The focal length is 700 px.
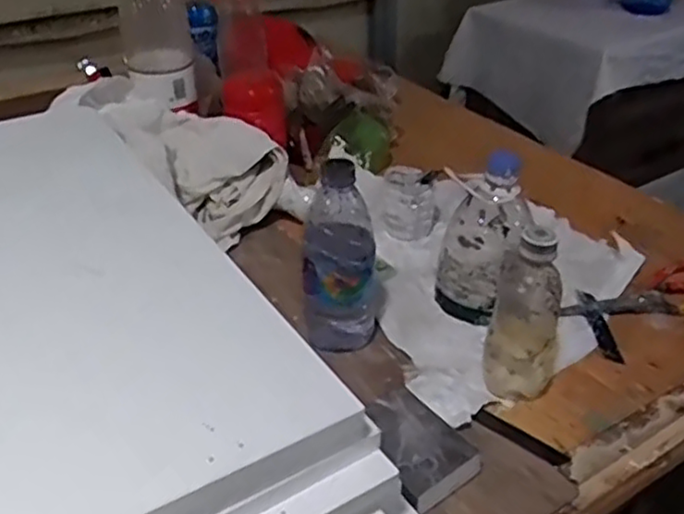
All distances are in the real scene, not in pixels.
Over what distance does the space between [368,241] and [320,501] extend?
0.298 m

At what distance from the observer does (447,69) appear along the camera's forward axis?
1.831 metres

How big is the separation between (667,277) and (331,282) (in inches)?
14.47

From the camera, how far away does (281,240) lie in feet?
2.840

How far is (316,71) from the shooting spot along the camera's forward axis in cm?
106.7

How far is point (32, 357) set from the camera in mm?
473

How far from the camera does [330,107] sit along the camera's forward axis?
3.468 ft

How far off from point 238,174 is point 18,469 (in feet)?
1.658

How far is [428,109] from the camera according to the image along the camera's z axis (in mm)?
1151

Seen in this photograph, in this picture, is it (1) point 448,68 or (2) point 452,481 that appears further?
(1) point 448,68

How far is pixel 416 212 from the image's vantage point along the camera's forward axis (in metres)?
0.834

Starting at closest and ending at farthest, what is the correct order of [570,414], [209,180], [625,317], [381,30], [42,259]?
[42,259] < [570,414] < [625,317] < [209,180] < [381,30]

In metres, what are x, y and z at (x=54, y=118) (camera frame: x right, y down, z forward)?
(-0.305, -0.147, 0.749)

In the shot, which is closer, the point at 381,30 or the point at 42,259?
the point at 42,259

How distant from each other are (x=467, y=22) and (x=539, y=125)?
0.318 meters

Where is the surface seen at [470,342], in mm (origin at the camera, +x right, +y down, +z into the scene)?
(128, 85, 701)

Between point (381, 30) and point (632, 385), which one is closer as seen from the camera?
point (632, 385)

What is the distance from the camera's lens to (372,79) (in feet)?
3.700

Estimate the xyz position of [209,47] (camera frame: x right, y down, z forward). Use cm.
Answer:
(-21.5, -34.0, 114.3)

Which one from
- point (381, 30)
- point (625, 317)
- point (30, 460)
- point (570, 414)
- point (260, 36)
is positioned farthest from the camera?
point (381, 30)

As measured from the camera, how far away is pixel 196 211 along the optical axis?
85.0 centimetres

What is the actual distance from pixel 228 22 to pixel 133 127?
0.278 meters

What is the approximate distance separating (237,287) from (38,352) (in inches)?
5.48
